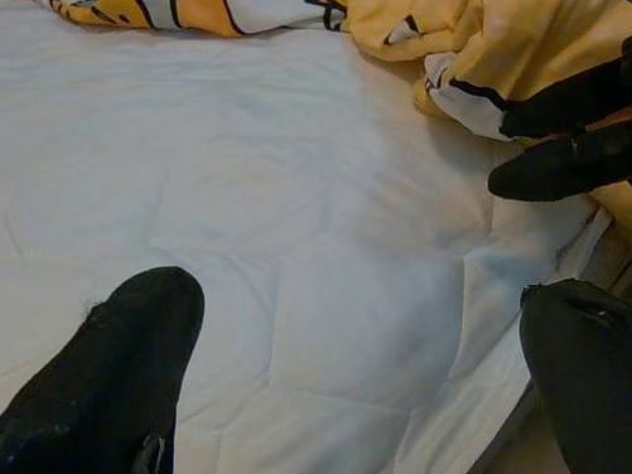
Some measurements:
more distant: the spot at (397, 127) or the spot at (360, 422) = spot at (397, 127)
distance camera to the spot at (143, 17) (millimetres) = 509
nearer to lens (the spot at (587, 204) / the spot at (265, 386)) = spot at (265, 386)
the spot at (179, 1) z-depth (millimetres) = 499
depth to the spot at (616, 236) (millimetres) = 410
